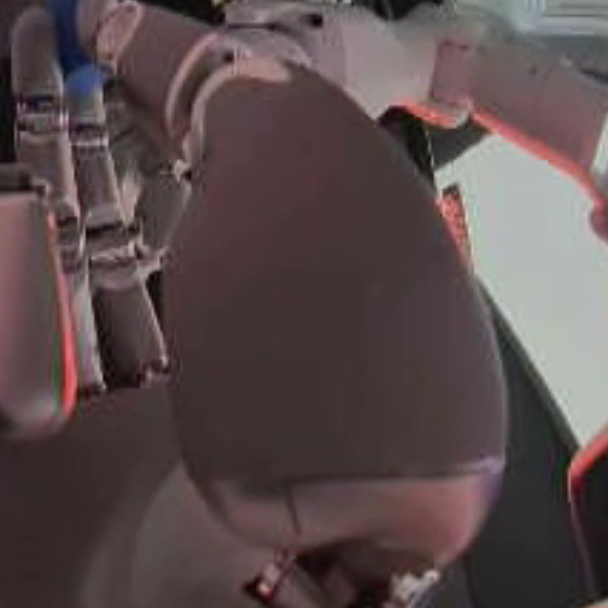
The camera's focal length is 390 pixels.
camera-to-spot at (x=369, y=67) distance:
0.327 m.
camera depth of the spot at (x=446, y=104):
0.438 m.
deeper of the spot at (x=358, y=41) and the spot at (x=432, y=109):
The spot at (x=432, y=109).
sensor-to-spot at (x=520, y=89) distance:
0.390 m.
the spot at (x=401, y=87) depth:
0.381 m.
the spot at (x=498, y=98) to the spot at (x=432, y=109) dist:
0.080 m.
